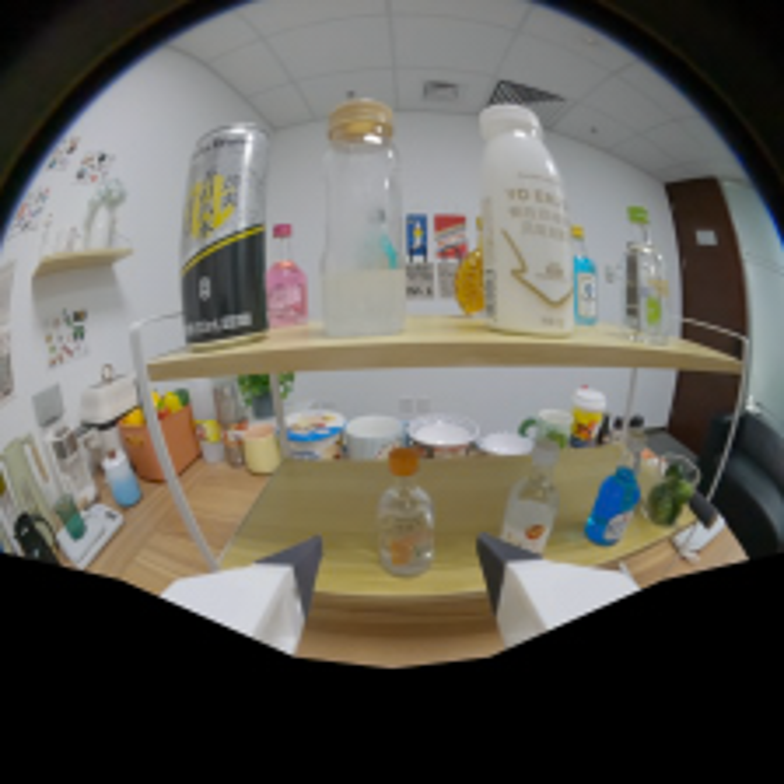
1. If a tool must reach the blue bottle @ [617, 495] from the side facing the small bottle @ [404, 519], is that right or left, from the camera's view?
left
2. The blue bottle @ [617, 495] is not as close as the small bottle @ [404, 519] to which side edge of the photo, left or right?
left
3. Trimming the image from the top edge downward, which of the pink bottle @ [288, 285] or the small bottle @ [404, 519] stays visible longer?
the small bottle
